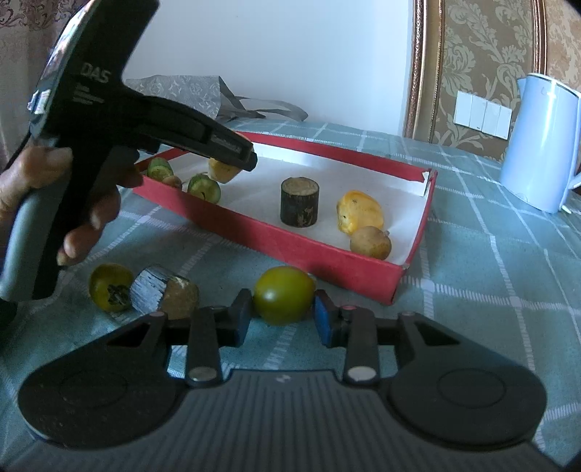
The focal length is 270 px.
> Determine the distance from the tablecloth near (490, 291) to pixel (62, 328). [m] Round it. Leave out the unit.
0.33
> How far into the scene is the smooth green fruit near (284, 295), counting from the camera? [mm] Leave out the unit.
133
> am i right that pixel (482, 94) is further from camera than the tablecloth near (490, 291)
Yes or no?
Yes.
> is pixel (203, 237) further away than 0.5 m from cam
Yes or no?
No.
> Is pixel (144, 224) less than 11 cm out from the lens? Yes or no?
No.
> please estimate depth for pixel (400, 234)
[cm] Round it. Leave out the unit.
23
